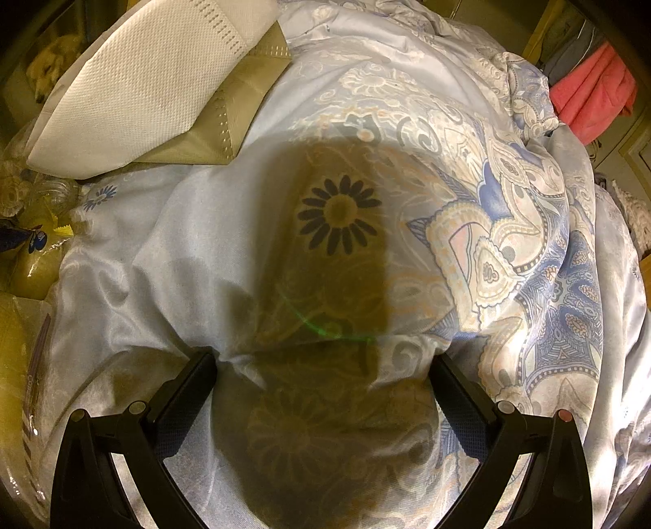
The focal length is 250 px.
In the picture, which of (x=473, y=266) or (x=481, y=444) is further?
(x=473, y=266)

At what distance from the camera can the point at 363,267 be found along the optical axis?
8.7cm

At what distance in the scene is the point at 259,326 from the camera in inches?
3.49

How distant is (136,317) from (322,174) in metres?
0.103

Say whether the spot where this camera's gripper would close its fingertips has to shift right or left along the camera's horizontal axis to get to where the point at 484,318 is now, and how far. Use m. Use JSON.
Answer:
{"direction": "right", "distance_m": 0.081}

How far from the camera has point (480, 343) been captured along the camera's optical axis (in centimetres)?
10.9

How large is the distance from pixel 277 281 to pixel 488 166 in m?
0.142

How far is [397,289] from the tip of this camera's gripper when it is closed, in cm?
6.0

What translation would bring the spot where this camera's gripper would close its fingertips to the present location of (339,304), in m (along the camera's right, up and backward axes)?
(0.005, 0.029, 0.043)

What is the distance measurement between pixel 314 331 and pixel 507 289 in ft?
0.359

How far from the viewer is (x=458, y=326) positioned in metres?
0.098

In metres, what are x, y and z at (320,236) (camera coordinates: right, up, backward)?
(-0.001, 0.017, -0.088)

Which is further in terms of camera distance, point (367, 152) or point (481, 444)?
point (367, 152)

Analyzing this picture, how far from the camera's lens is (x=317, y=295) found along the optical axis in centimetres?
8.7

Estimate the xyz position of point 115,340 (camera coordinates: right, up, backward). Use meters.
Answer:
(-0.105, -0.029, -0.093)

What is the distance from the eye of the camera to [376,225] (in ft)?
0.294

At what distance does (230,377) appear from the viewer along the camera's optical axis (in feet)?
0.298

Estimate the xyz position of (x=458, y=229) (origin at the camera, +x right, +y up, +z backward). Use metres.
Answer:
(0.061, 0.024, -0.098)

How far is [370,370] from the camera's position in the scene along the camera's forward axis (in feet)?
0.278

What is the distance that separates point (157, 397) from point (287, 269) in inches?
2.61

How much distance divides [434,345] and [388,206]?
0.059 m

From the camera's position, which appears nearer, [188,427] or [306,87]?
[188,427]

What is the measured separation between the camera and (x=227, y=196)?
0.316 feet

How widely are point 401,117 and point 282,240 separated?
3.26 inches
